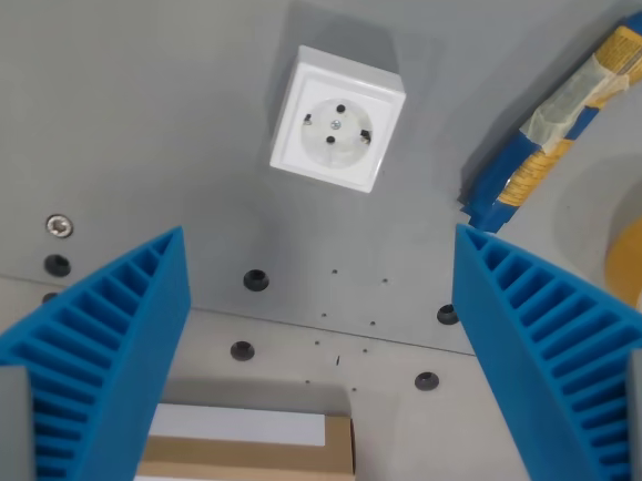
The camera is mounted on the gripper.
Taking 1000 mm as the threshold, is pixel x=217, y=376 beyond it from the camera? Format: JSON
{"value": false}

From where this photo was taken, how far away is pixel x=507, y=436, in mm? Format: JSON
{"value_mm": 534}

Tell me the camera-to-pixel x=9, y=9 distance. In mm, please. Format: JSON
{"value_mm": 388}

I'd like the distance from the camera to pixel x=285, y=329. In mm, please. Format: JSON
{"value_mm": 486}

